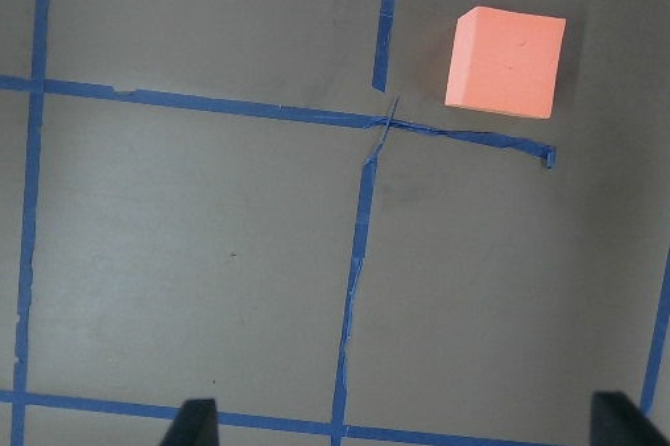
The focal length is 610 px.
Prompt: Judging by the image, how wide do you think the orange block near (505, 52) is?
[a] 38 mm
[b] 11 mm
[c] 21 mm
[d] 69 mm
Response: [d]

